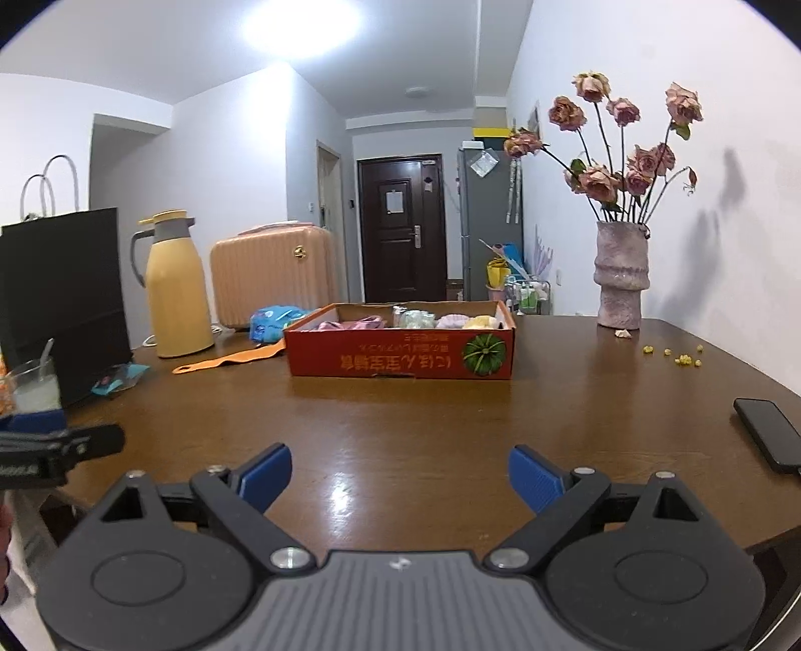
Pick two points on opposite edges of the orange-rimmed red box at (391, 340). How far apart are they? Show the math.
Actual size ≈ 32.0 cm
Endpoints: (285, 340), (514, 340)
Size in the image = 514 - 285 = 229 px
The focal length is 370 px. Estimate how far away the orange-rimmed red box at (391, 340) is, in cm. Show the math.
Depth = focal length × actual size / size in the image = 370 × 32.0 / 229 = 51.7 cm
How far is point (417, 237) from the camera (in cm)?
489.6
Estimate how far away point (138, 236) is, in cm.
62.3
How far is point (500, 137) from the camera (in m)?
2.869
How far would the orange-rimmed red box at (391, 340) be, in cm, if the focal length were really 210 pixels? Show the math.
Depth = focal length × actual size / size in the image = 210 × 32.0 / 229 = 29.3 cm
